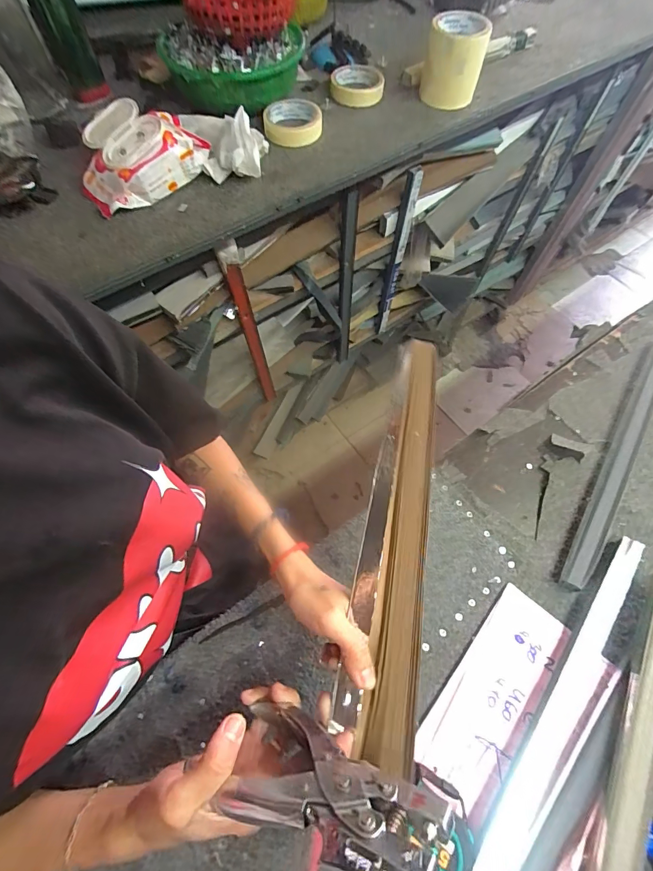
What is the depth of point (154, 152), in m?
0.499
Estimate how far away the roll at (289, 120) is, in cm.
61.4
